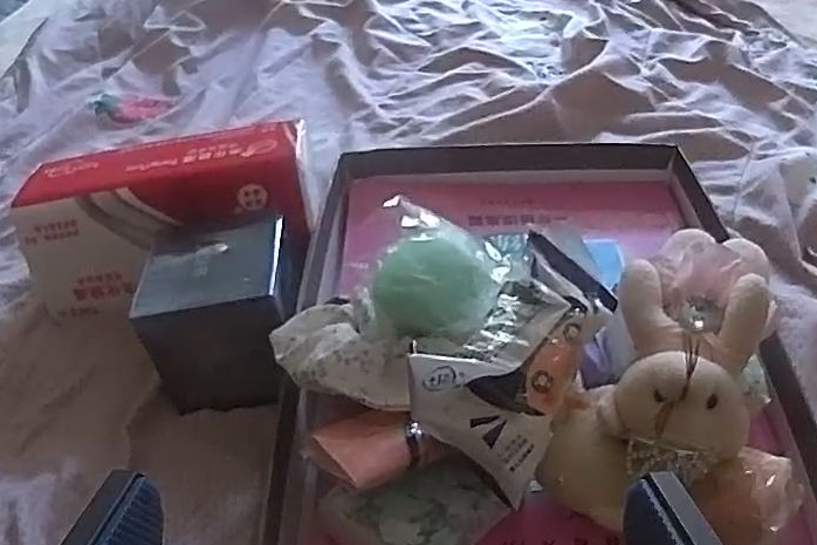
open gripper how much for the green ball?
about 5cm
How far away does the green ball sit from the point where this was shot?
about 29cm
